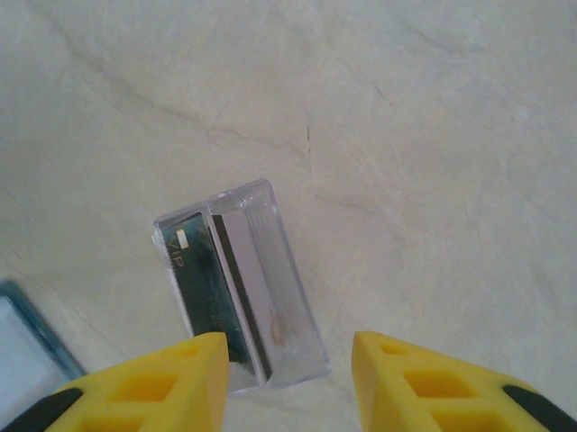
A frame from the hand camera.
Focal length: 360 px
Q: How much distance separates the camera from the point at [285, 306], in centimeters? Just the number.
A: 23.6
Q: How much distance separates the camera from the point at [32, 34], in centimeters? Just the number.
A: 24.1
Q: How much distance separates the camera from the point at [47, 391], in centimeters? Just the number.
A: 21.9
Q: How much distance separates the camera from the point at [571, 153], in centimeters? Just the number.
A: 24.7
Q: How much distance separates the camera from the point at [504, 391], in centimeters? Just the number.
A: 6.1
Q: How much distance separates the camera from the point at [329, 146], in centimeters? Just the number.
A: 24.3
